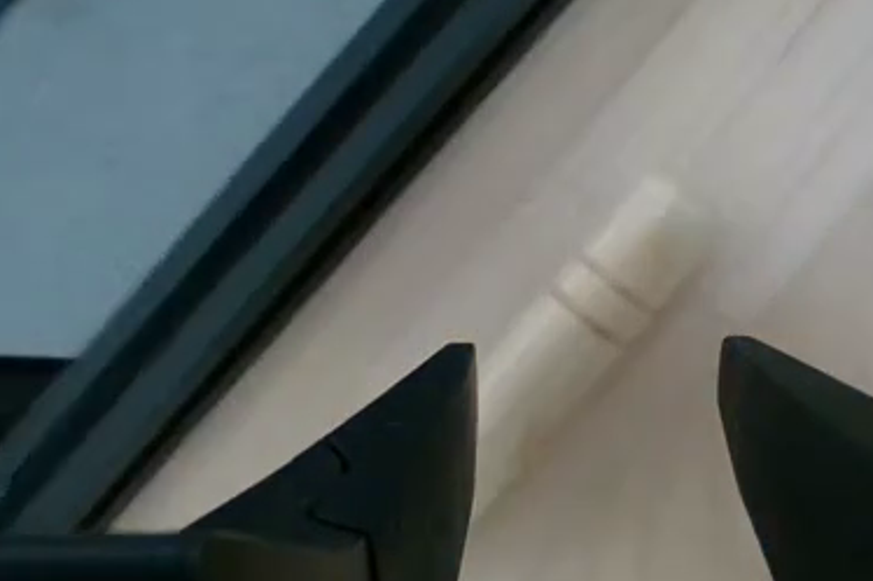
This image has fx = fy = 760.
the pale wooden handle located at x=584, y=311 offset from the gripper tips along pointing direction (millimetres): 24
